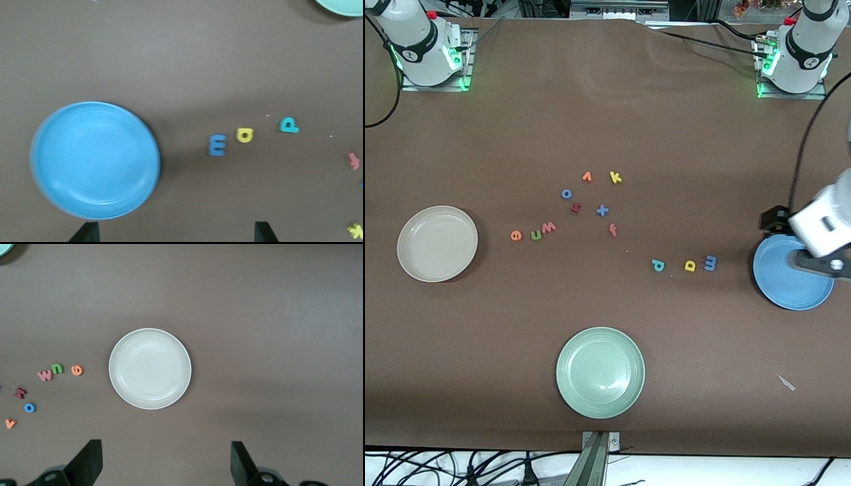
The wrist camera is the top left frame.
range to the blue plate located at (95, 160) from gripper tips:
313 millimeters.
